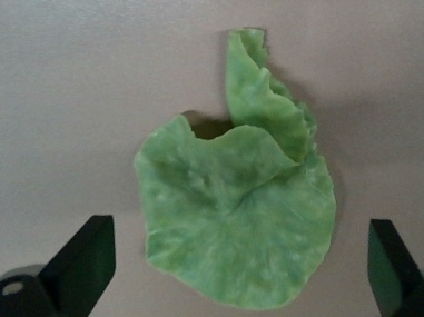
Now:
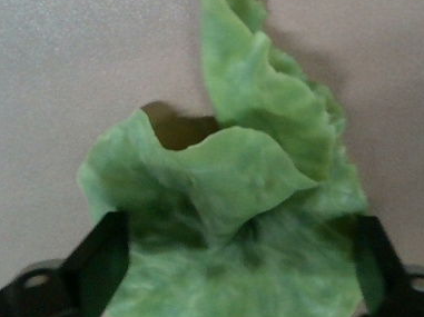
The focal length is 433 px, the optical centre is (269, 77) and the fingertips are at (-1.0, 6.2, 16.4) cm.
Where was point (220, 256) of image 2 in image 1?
[230, 217]
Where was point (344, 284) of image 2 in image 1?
[315, 239]
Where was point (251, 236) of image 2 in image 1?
[252, 202]
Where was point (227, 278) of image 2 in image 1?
[234, 235]
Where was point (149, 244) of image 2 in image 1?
[180, 208]
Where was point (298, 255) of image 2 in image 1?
[284, 216]
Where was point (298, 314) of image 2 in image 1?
[283, 261]
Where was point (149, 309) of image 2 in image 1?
[177, 259]
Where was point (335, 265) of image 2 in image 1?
[309, 224]
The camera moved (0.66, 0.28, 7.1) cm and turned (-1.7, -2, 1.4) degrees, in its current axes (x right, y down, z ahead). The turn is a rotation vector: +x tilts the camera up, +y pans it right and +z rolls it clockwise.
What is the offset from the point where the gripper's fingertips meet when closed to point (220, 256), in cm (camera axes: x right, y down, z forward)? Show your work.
In image 1: (230, 217)
Lens distortion: small
Without the rotation = (230, 217) rotated by (1.7, 2, -1.4) degrees = (249, 203)
Disparity in y = 203 − 256 = -53 px
Pixels from centre = 203 − 77 = 126 px
Depth = (focal length × move down − pixels from centre × move ahead) ÷ disparity = (433 × 0.28 − 126 × 7.1) ÷ (-53) = (121.24 − 894.6) ÷ (-53) = -773.36 ÷ (-53) = 14.6 cm
Right of the camera = (x − centre x) × depth ÷ focal length = (220 − 269) × 14.6 ÷ 433 = -1.7 cm
Down from the camera = (y − centre y) × depth ÷ focal length = (256 − 77) × 14.6 ÷ 433 = 6.0 cm
Offset = (right, down, depth) − fingertips = (-1.7, 6.0, 14.6) − (-1.0, 6.2, 16.4) = (-0.7, -0.2, -1.8) cm
Would the fingertips close on that exact spot? yes
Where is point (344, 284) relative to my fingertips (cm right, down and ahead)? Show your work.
In image 1: (315, 239)
Lens distortion: small
Without the rotation = (315, 239) rotated by (1.7, 2, -1.4) degrees = (334, 224)
Disparity in y = 224 − 284 = -60 px
Pixels from centre = 224 − 77 = 147 px
Depth = (focal length × move down − pixels from centre × move ahead) ÷ disparity = (433 × 0.28 − 147 × 7.1) ÷ (-60) = (121.24 − 1043.7) ÷ (-60) = -922.46 ÷ (-60) = 15.4 cm
Right of the camera = (x − centre x) × depth ÷ focal length = (344 − 269) × 15.4 ÷ 433 = 2.7 cm
Down from the camera = (y − centre y) × depth ÷ focal length = (284 − 77) × 15.4 ÷ 433 = 7.4 cm
Offset = (right, down, depth) − fingertips = (2.7, 7.4, 15.4) − (-1.0, 6.2, 16.4) = (3.7, 1.2, -1.0) cm
Would the fingertips close on that exact spot? maybe
